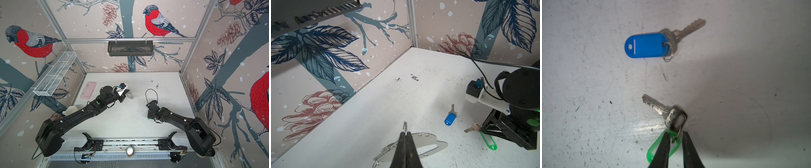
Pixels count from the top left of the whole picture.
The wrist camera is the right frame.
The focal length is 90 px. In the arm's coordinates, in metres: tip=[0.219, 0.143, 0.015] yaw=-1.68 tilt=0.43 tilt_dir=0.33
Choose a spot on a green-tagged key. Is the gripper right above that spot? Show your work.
Green-tagged key: at (657, 107)
Going straight down, the gripper lands at: (677, 132)
Gap right in the picture ≈ -0.024 m
Gap up in the picture ≈ 0.025 m
Picture right, in the arm's axes = (cos(yaw), sin(yaw)) = (cos(-1.68), sin(-1.68)) = (-0.109, -0.994)
Picture up, in the arm's axes = (-sin(yaw), cos(yaw)) = (0.994, -0.109)
Move = gap right * picture right + gap up * picture up = -0.024 * (-0.109, -0.994) + 0.025 * (0.994, -0.109) = (0.027, 0.021) m
Target = tip + move = (0.219, 0.143) + (0.027, 0.021) = (0.246, 0.164) m
Distance to move = sqrt(0.027^2 + 0.021^2) = 0.034 m
Lined up (within 0.02 m)? 0.034 >= 0.02, so no
